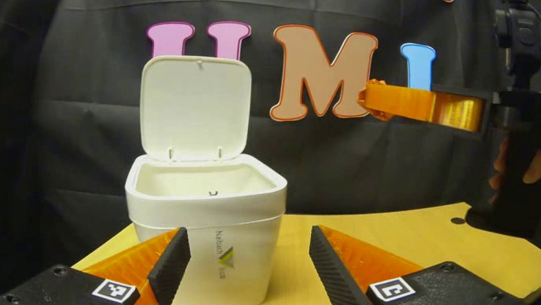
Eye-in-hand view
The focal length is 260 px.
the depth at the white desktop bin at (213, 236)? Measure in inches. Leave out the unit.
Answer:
11
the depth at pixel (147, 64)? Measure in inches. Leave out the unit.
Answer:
13
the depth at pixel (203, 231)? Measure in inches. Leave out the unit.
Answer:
10
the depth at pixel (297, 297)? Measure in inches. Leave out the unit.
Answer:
15
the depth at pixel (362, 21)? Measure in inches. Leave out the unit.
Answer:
25
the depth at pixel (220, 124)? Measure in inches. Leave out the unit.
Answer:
16
